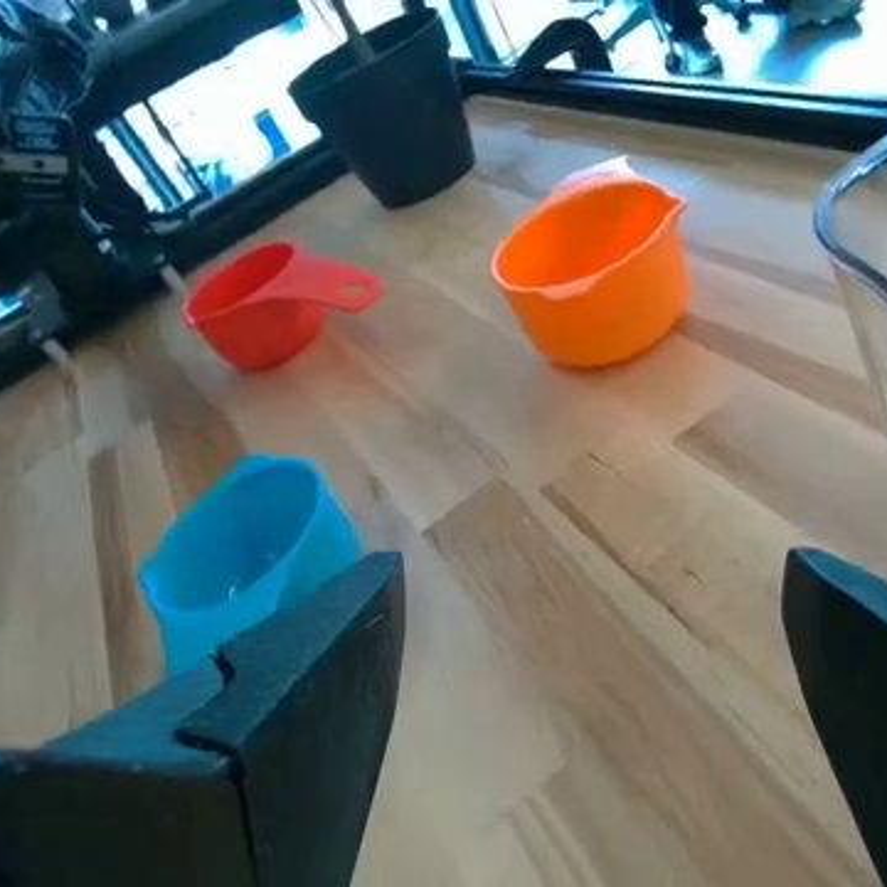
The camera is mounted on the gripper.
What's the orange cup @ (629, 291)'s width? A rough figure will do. 8 centimetres.
